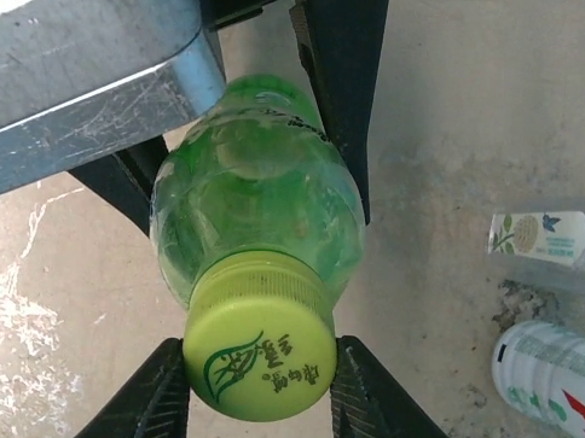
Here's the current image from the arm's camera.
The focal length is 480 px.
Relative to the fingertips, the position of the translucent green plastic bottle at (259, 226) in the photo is higher.
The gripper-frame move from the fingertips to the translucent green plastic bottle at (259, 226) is 0.000m to the left, 0.019m up and 0.022m forward.
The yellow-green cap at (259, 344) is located 0.013m from the end effector's fingertips.
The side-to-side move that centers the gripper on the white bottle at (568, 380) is 0.184m to the right.
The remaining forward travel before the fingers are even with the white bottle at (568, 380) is 0.130m.
